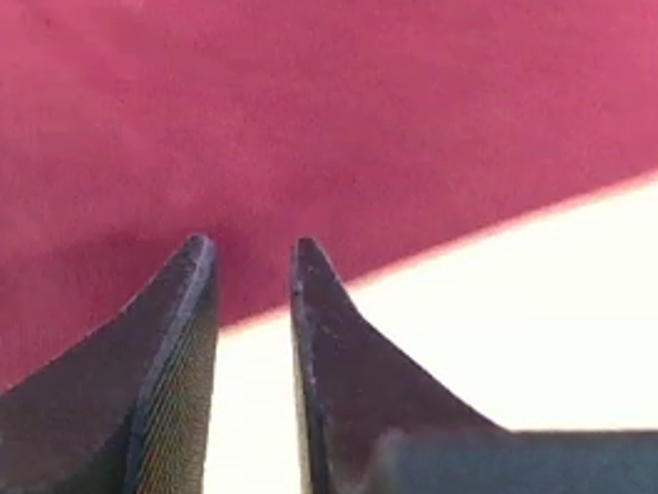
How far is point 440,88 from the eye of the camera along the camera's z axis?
0.591 ft

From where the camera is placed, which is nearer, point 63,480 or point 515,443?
point 515,443

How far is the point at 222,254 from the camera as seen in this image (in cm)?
17.1

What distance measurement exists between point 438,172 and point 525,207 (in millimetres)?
21

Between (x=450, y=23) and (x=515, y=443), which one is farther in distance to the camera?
(x=450, y=23)

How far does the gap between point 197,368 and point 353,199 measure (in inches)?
2.60

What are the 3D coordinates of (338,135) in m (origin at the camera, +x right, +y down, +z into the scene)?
(0.002, -0.021, 0.176)

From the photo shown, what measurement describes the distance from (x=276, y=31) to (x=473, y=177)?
0.049 meters

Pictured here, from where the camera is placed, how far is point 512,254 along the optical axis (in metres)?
0.198

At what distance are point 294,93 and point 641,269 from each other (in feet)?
0.287

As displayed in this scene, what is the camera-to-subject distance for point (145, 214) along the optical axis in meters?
0.168

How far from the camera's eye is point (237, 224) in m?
0.170

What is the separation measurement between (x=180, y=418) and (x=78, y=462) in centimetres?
3.5

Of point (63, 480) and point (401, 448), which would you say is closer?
point (401, 448)

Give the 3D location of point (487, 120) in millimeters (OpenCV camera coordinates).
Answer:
(30, -24, 185)

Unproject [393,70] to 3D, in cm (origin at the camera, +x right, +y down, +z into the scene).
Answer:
(1.2, -3.2, 17.6)

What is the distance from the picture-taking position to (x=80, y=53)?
15.8cm

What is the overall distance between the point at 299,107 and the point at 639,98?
0.070m

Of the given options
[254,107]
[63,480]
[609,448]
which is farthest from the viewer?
[254,107]

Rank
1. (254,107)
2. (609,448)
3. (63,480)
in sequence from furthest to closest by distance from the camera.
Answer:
(254,107) → (63,480) → (609,448)

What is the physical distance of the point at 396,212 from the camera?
184 mm

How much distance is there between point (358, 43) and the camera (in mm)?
173

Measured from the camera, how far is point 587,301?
208mm
